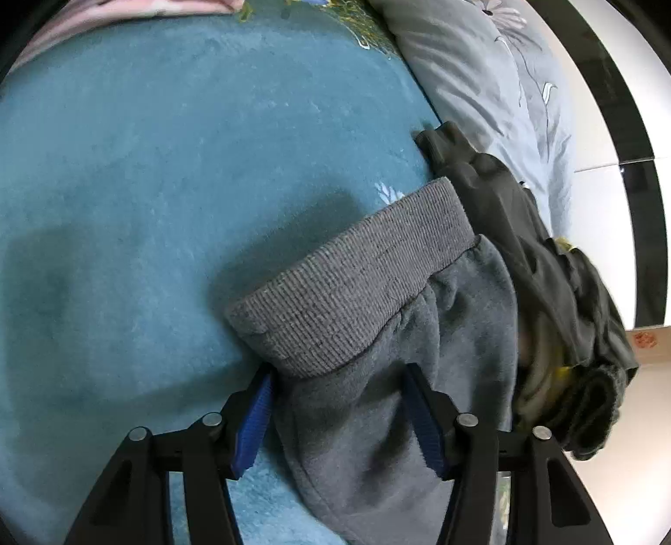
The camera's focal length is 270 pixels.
Question: Find the depth of the surface at (x=256, y=161). Use cm. Tell me briefly.
Answer: The surface at (x=256, y=161) lies at roughly 12.8 cm from the camera.

Question: Find the depth of the surface at (x=509, y=181). Use cm. Tell me briefly.
Answer: The surface at (x=509, y=181) lies at roughly 22.4 cm from the camera.

Question: Find the depth of the surface at (x=268, y=137). Use cm. Tell me briefly.
Answer: The surface at (x=268, y=137) lies at roughly 13.5 cm from the camera.

Question: Find the depth of the surface at (x=140, y=403). Use cm. Tell me briefly.
Answer: The surface at (x=140, y=403) lies at roughly 7.6 cm from the camera.

Question: Find the depth of the surface at (x=306, y=335). Use cm. Tell me briefly.
Answer: The surface at (x=306, y=335) lies at roughly 10.0 cm from the camera.

Question: Find the depth of the surface at (x=329, y=452). Use cm. Tell me briefly.
Answer: The surface at (x=329, y=452) lies at roughly 10.2 cm from the camera.

Question: From the camera, how far is the surface at (x=392, y=84)? Use cm. Tell me briefly.
Answer: The distance from the camera to the surface at (x=392, y=84) is 23.8 cm.

